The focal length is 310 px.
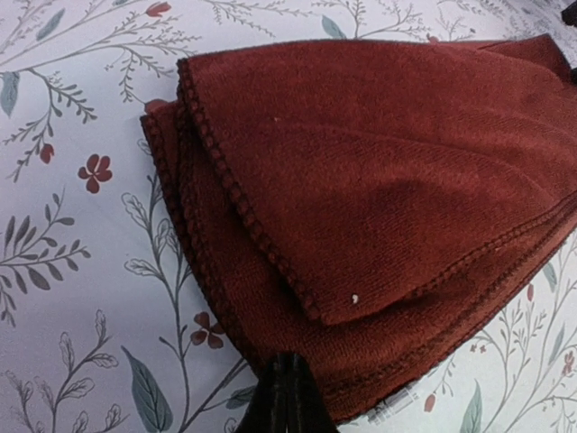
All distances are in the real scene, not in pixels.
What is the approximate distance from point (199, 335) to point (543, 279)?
0.586 ft

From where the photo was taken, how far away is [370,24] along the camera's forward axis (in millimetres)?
159

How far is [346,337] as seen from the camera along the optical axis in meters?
0.10

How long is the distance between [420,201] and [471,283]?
0.04m

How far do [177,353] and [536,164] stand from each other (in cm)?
20.1

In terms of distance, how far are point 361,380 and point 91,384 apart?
0.10 metres

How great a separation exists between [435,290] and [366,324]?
0.03 meters

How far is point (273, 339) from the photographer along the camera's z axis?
3.75 inches

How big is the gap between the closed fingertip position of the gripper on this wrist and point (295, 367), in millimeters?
14

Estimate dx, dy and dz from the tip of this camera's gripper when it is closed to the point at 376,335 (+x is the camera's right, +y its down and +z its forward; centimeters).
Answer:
(3.0, -1.0, 0.2)

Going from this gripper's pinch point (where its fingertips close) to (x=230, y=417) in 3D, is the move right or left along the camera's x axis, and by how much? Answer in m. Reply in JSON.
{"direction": "left", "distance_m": 0.021}

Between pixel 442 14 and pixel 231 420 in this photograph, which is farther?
pixel 442 14

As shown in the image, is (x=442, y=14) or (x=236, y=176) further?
(x=442, y=14)

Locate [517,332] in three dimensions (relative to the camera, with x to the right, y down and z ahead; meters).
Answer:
(0.118, 0.061, 0.118)

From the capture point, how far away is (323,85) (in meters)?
0.11

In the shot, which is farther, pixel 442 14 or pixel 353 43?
pixel 442 14

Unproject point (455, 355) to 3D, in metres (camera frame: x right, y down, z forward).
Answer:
(0.075, 0.063, 0.111)

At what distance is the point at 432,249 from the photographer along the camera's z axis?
104mm

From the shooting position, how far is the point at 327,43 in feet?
0.39

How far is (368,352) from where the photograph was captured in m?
0.09

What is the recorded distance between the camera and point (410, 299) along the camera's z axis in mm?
102

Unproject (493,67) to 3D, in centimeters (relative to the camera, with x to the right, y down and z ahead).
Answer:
(12.1, -8.4, 13.8)

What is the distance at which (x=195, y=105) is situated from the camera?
0.10 metres

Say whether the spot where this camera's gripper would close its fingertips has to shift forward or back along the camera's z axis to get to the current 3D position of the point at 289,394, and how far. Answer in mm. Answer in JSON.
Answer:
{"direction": "back", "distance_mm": 23}

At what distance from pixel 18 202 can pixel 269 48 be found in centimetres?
12.9
